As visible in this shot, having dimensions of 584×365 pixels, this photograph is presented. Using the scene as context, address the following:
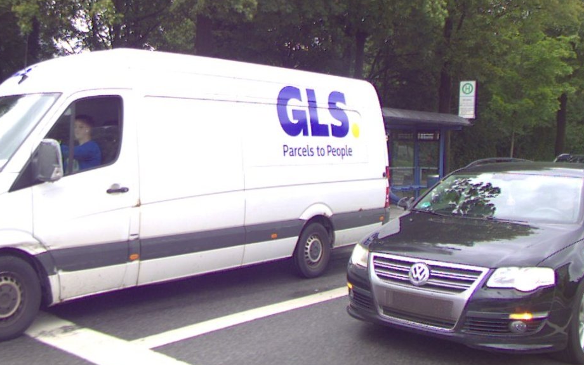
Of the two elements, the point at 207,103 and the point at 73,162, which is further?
the point at 207,103

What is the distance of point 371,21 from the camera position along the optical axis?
1830cm

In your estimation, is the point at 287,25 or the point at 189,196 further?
the point at 287,25

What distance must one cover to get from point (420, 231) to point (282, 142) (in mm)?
2583

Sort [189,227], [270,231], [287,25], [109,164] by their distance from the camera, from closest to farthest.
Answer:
1. [109,164]
2. [189,227]
3. [270,231]
4. [287,25]

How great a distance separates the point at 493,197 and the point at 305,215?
2.06m

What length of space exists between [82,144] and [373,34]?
15715mm

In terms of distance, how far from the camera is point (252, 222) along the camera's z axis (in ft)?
23.7

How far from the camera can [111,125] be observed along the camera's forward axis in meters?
5.94

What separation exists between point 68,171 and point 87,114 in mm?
1667

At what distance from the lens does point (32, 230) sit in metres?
4.97

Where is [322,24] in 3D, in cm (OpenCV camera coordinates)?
(83, -447, 1892)

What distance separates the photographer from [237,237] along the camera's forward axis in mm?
6963

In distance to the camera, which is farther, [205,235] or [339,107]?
[339,107]

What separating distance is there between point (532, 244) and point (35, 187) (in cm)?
385

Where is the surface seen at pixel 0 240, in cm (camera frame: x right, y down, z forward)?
(-231, 45, 471)

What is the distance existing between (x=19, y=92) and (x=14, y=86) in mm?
337

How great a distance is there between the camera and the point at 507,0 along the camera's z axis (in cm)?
2273

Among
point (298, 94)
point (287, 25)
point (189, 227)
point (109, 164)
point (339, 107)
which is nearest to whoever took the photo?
point (109, 164)

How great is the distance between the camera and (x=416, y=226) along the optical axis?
5735 millimetres

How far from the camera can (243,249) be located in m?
7.08

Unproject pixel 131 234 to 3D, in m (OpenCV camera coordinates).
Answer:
(-1.50, 0.48, 5.80)

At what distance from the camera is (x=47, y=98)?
18.2ft
